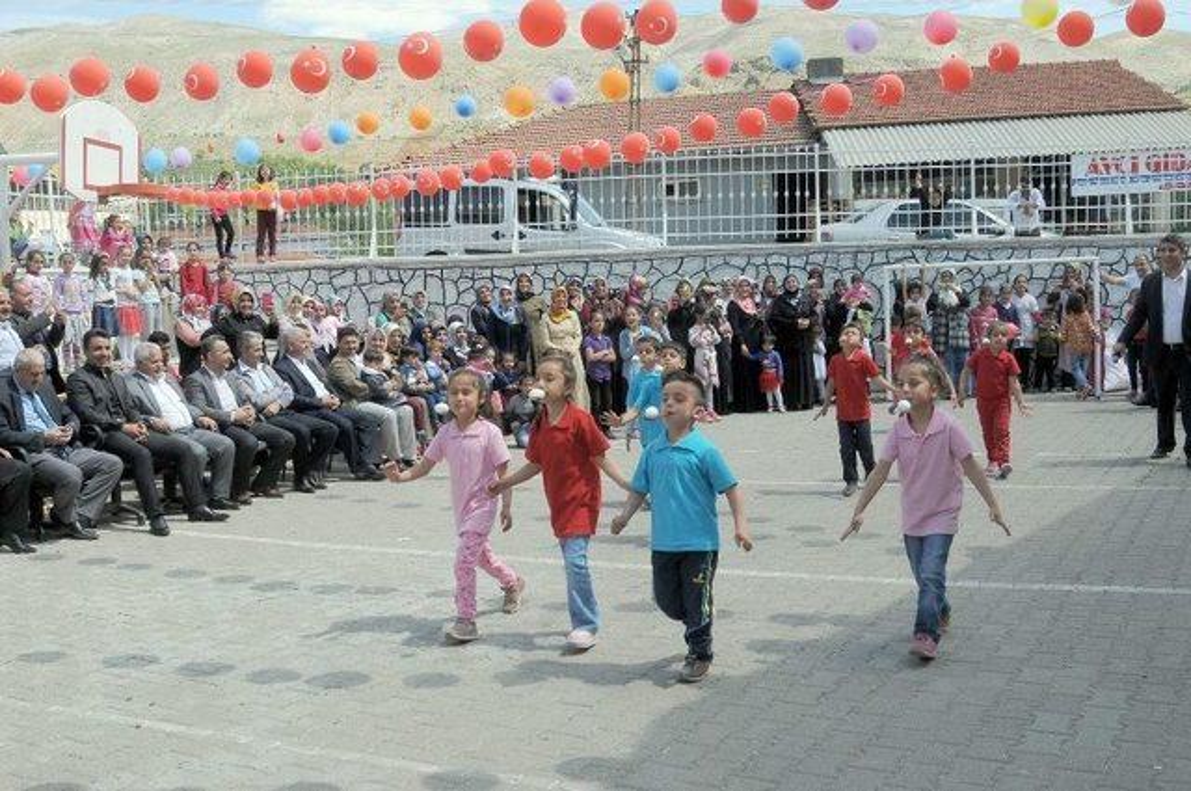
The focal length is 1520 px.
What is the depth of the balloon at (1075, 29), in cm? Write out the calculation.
Endpoints: (1056, 29), (1094, 29)
Real span ~ 31.2 cm
Apparent span = 1094 - 1056 = 38 px
Distance = focal length * real span / apparent span = 1520 * 31.2 / 38 = 1248.0 cm
